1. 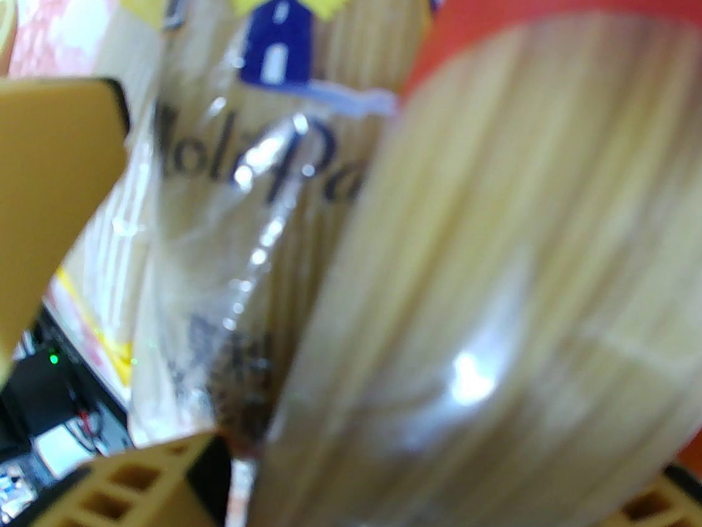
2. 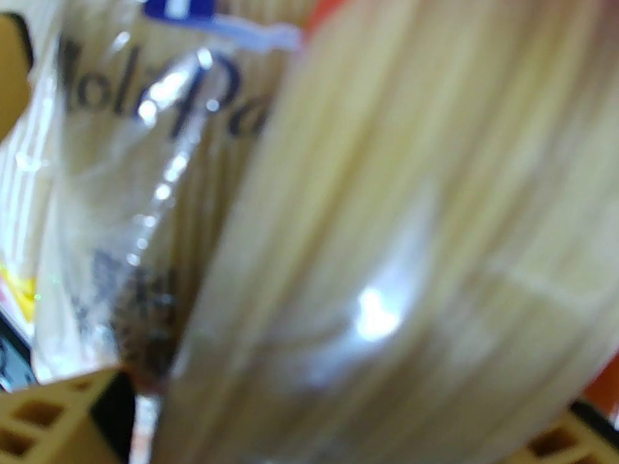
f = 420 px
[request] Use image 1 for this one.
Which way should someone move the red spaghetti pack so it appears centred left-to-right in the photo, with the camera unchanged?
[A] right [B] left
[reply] B
